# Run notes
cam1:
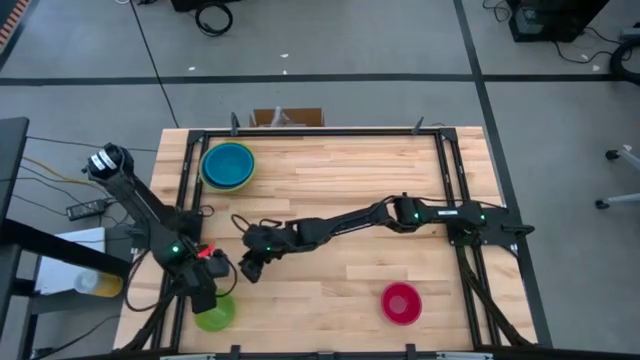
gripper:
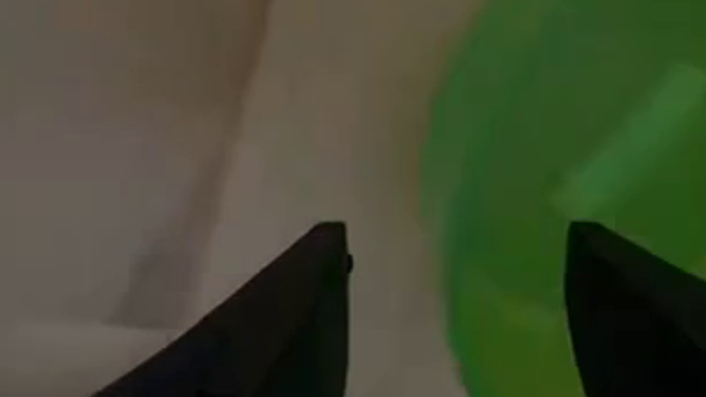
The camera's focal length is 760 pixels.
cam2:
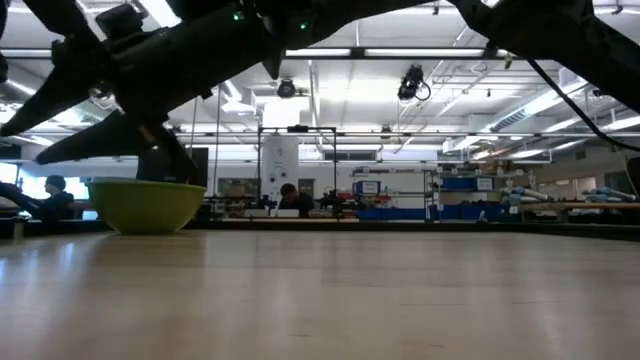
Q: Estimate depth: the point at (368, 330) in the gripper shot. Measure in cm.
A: About 17.8 cm.
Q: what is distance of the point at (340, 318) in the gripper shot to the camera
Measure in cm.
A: About 9.5 cm.
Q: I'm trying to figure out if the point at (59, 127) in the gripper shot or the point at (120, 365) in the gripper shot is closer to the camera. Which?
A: The point at (59, 127) in the gripper shot.
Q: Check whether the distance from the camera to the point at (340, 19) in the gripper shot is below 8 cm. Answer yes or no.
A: No.
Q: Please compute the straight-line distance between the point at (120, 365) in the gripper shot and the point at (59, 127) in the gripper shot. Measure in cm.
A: About 5.4 cm.
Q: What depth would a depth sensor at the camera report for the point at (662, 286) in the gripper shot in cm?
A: About 8.1 cm.
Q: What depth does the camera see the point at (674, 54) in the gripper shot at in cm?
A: About 16.1 cm.
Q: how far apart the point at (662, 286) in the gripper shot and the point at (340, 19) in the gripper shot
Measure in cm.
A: About 8.8 cm.
